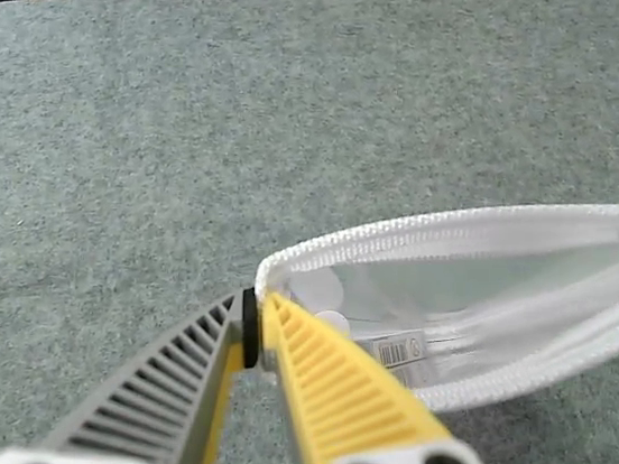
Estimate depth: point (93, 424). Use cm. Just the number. 8.3
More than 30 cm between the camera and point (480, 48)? yep
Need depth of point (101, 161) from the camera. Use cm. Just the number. 32.4
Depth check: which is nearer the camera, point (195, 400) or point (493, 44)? point (195, 400)
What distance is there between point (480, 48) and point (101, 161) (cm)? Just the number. 27.7
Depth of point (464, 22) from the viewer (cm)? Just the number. 38.1
